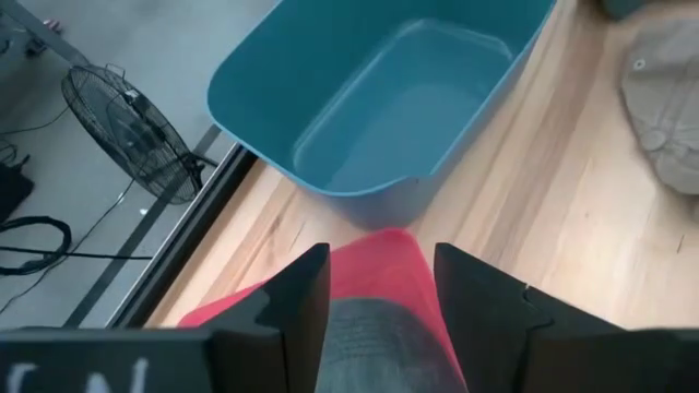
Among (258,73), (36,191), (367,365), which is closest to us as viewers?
(367,365)

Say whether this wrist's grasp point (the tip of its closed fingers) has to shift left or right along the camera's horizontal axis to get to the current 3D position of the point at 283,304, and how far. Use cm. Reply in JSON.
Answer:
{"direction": "left", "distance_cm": 2.3}

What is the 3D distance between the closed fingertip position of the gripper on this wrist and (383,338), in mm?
133

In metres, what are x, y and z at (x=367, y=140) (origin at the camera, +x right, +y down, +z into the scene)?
(0.015, -0.060, 0.353)

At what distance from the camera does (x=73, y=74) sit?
1.108 metres

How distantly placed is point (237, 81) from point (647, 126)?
13.46 inches

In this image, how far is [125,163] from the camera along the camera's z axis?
1.319 m

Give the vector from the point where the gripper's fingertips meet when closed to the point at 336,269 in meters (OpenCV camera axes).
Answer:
(-0.021, 0.030, 0.144)

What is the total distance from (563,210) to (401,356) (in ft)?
0.581

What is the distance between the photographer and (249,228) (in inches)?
13.66

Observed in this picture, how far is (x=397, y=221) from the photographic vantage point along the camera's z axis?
275mm

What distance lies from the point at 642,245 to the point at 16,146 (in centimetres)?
279.1

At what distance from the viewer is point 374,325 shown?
230mm

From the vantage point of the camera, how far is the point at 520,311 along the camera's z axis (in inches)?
2.50

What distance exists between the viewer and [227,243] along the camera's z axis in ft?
1.135

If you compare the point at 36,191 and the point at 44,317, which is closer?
the point at 44,317

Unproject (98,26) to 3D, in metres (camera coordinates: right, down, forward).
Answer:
(-1.709, -1.168, 2.355)

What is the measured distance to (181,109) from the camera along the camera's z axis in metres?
1.803

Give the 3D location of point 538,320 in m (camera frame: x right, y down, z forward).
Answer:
(0.032, 0.021, 0.060)

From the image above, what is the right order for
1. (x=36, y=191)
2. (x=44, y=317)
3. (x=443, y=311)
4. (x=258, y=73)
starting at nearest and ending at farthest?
(x=443, y=311) → (x=258, y=73) → (x=44, y=317) → (x=36, y=191)

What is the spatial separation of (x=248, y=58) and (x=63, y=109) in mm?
2417

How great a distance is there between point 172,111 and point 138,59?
58.0 centimetres

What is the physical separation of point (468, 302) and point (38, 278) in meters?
2.092

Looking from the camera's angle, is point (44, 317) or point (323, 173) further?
point (44, 317)

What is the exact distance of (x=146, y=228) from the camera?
60.30 inches

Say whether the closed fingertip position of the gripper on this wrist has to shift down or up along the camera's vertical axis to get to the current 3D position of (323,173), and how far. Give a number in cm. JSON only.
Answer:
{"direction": "up", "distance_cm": 4.6}

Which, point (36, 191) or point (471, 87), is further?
point (36, 191)
